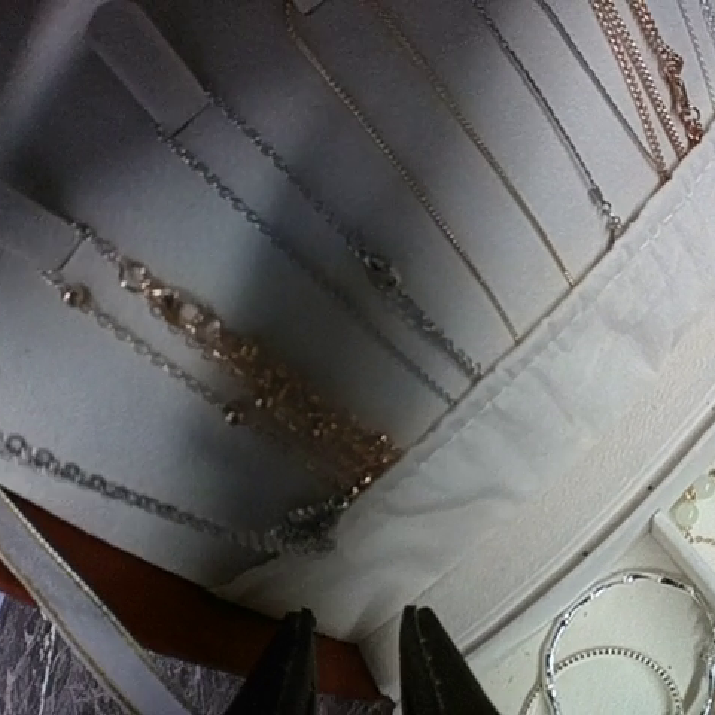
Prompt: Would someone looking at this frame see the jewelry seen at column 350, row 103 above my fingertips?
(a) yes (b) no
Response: (a) yes

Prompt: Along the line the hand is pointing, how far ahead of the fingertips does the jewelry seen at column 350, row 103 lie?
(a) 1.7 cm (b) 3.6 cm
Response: (a) 1.7 cm

